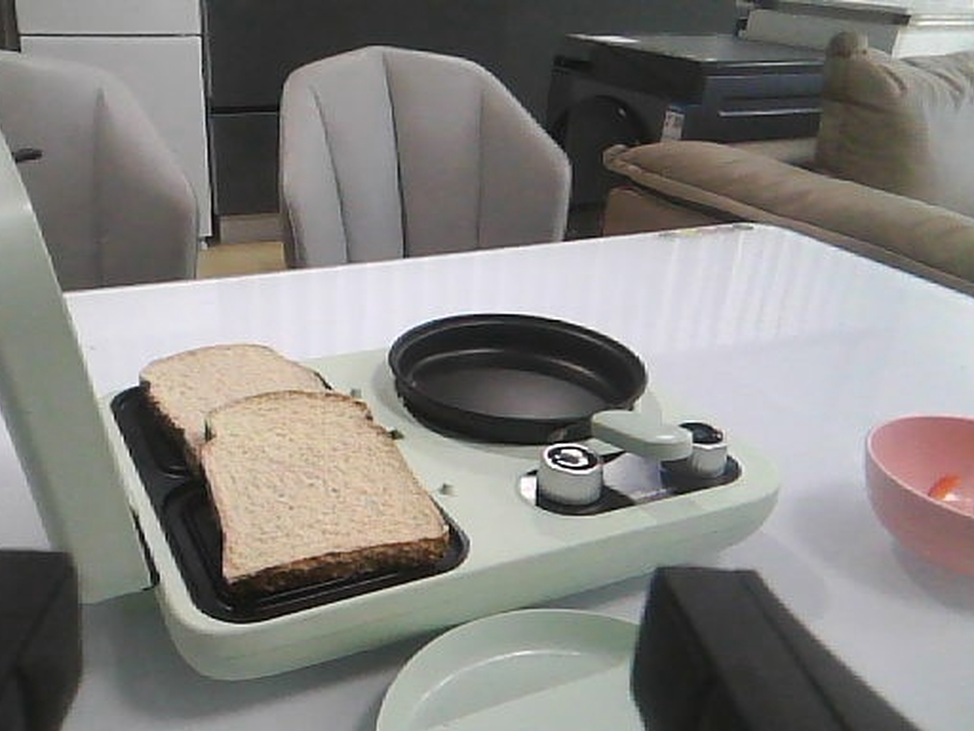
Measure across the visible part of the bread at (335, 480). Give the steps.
True span ≈ 10.1 cm
Opposite edges: (214, 502), (409, 468)
Apparent span = √((409 - 214)² + (502 - 468)²) = 198 px
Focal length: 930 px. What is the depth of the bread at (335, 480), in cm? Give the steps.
Distance = focal length · true span / apparent span = 930 · 10.1 / 198 = 47.4 cm
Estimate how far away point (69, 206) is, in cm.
129.6
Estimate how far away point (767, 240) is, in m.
1.121
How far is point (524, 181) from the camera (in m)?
1.465
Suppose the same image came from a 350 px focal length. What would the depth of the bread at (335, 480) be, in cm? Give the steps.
Distance = focal length · true span / apparent span = 350 · 10.1 / 198 = 17.9 cm
